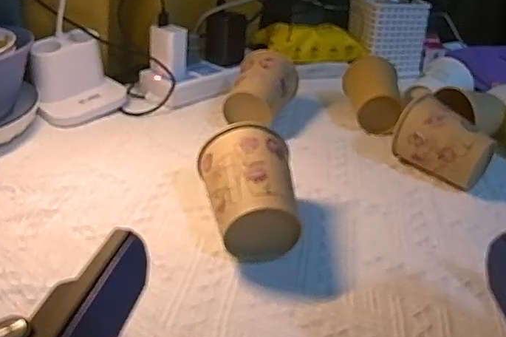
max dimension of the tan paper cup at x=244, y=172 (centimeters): 10.0
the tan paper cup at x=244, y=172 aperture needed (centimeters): 5.7
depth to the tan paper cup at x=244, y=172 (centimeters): 29.7
